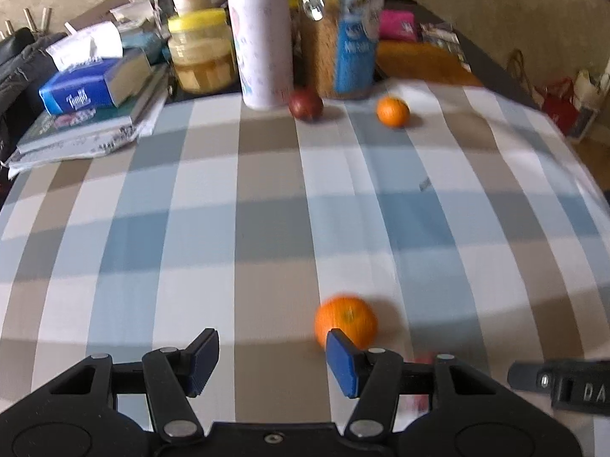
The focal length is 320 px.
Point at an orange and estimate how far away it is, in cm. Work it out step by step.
Position in the image: (348, 313)
Edge pixels: (314, 320), (377, 323)
Span in pixels = sqrt((377 - 314)^2 + (323 - 320)^2) = 63 px
True span ≈ 4.1 cm
Distance = focal length * true span / span in pixels = 320 * 4.1 / 63 = 20.8 cm
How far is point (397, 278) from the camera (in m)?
0.234
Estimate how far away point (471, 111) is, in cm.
32.7
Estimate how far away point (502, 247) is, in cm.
23.9
